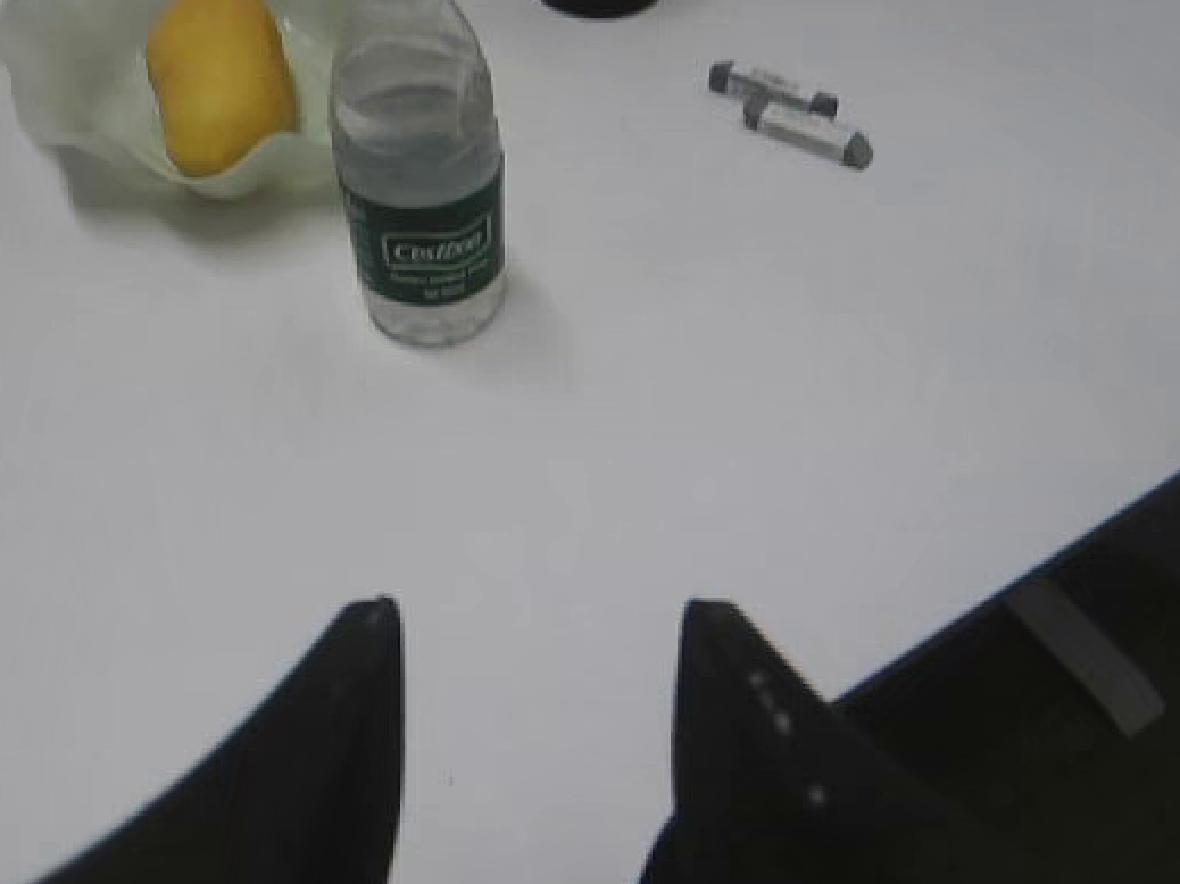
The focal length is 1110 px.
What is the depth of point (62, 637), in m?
0.376
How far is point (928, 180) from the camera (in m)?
0.516
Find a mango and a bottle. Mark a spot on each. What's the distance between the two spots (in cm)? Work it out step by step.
Mango: at (221, 80), depth ≈ 49.2 cm
Bottle: at (412, 117), depth ≈ 37.7 cm
Difference in the image plane ≈ 10.3 cm
Depth difference = 49.2 - 37.7 = 11.5 cm
Total distance = sqrt(difference in the image plane^2 + depth difference^2) = sqrt(10.3^2 + 11.5^2) = 15.4 cm
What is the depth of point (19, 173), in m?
0.526
